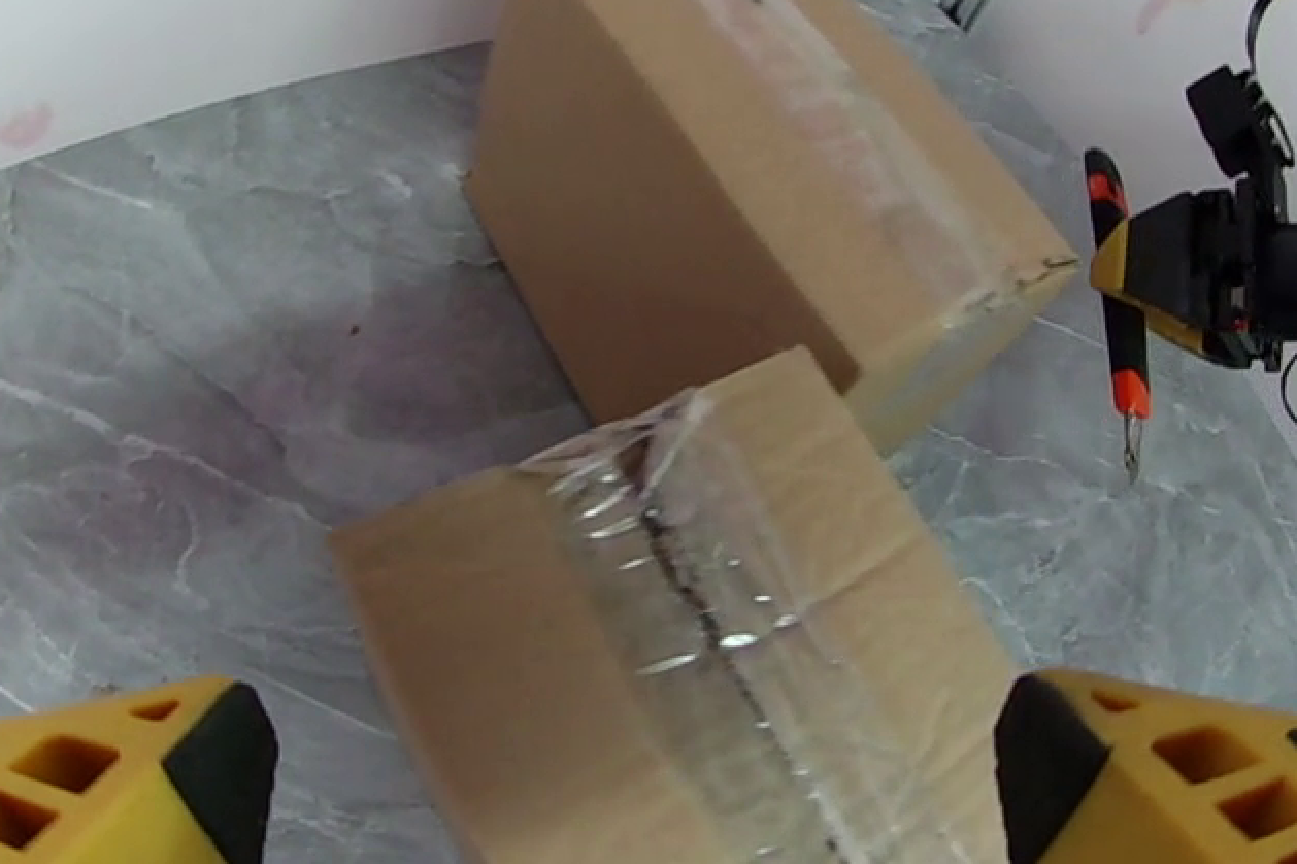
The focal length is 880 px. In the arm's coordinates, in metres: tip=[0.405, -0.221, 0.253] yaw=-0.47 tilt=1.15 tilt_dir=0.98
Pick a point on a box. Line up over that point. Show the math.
Box: pixel (687, 667)
Going straight down, the gripper lands at: (545, 788)
Offset right in the image ~ 0.030 m
Offset up in the image ~ 0.029 m
Image right, in the arm's axes = (cos(yaw), sin(yaw)) = (cos(-0.47), sin(-0.47)) = (0.892, -0.453)
Image up, in the arm's axes = (-sin(yaw), cos(yaw)) = (0.453, 0.892)
Move = offset right * image right + offset up * image up = 0.030 * (0.892, -0.453) + 0.029 * (0.453, 0.892) = (0.040, 0.012) m
Goal = tip + move = (0.405, -0.221) + (0.040, 0.012) = (0.445, -0.209) m
Distance to move = sqrt(0.040**2 + 0.012**2) = 0.042 m
Already lined up (within 0.02 m)? 0.042 >= 0.02, so no
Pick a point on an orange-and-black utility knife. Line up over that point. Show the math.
Orange-and-black utility knife: pixel (1122, 318)
Going straight down, the gripper lands at: (545, 788)
Offset right in the image ~ 0.280 m
Offset up in the image ~ 0.210 m
Image right, in the arm's axes = (cos(yaw), sin(yaw)) = (cos(-0.47), sin(-0.47)) = (0.892, -0.453)
Image up, in the arm's axes = (-sin(yaw), cos(yaw)) = (0.453, 0.892)
Move = offset right * image right + offset up * image up = 0.280 * (0.892, -0.453) + 0.210 * (0.453, 0.892) = (0.345, 0.060) m
Goal = tip + move = (0.405, -0.221) + (0.345, 0.060) = (0.750, -0.161) m
Distance to move = sqrt(0.345**2 + 0.060**2) = 0.350 m
Already lined up (within 0.02 m)? 0.350 >= 0.02, so no
